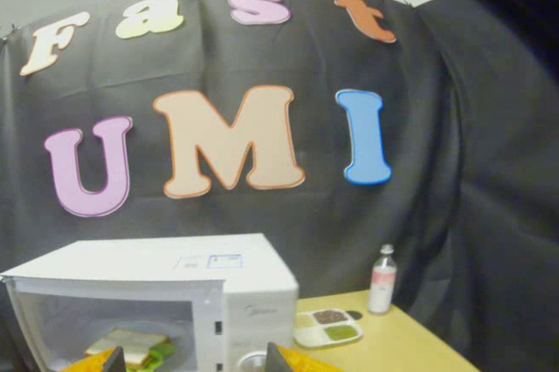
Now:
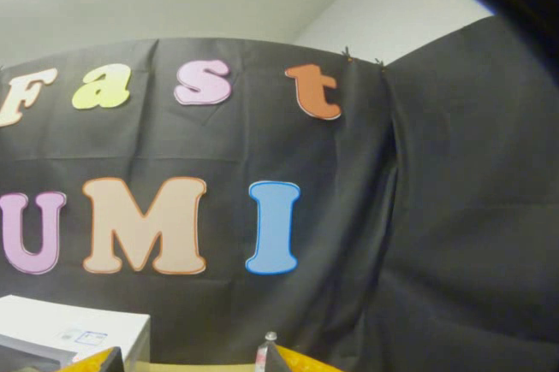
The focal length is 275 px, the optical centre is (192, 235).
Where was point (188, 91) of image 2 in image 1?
[246, 14]
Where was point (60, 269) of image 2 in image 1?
[133, 202]
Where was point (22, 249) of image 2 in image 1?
[81, 189]
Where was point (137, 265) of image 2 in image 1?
[229, 182]
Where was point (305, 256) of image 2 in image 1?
[397, 166]
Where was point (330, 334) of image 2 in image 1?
[422, 255]
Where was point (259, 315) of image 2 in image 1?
[363, 229]
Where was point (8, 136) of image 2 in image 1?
[45, 78]
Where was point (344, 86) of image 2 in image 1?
[389, 18]
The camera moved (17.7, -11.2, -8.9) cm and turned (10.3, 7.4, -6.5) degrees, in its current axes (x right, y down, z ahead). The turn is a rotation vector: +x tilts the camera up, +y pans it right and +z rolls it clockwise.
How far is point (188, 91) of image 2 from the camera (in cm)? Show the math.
Same point in image 1: (246, 14)
Lens distortion: too large to triangulate
Estimated depth ≈ 80.1 cm
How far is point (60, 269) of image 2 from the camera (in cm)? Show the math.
Same point in image 1: (133, 202)
Lens distortion: too large to triangulate
Estimated depth ≈ 79.6 cm
